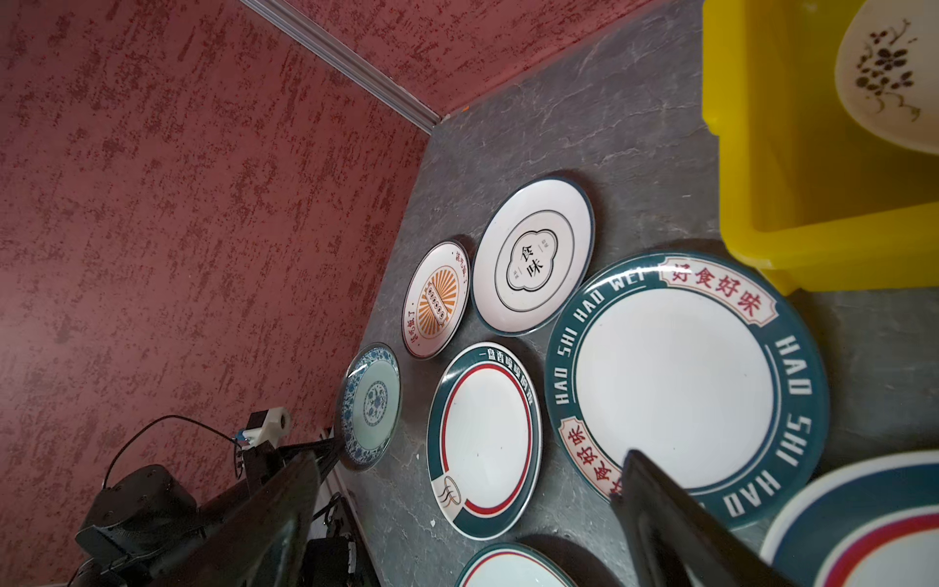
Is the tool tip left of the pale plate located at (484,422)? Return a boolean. True
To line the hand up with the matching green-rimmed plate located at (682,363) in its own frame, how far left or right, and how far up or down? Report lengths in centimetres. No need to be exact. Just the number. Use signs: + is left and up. (-16, -7)
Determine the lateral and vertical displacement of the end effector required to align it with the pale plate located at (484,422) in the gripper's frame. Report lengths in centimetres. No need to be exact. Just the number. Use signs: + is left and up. (-3, -21)
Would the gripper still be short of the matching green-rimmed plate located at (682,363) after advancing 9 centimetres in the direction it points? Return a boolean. True
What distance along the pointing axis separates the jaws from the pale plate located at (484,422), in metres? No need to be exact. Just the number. 0.20
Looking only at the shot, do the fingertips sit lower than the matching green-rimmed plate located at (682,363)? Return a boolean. True
